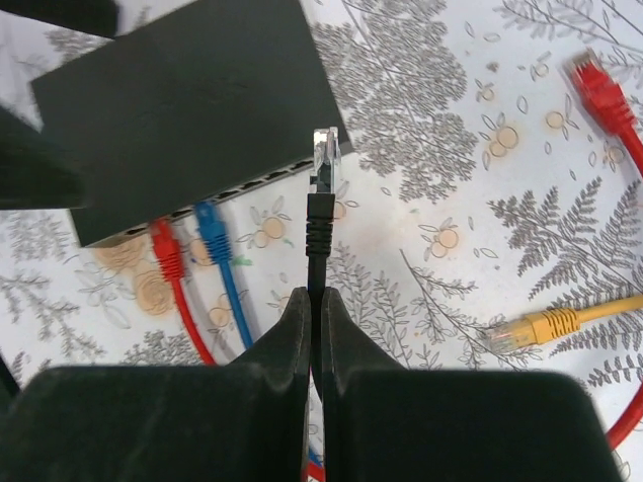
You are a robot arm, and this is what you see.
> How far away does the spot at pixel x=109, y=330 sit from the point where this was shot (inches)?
9.5
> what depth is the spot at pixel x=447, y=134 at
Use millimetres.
209
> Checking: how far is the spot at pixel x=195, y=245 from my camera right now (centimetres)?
23.2
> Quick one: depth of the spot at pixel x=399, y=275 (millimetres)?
213
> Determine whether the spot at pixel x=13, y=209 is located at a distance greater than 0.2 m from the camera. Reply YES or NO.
NO
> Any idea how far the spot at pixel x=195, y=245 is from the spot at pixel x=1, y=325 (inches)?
5.7
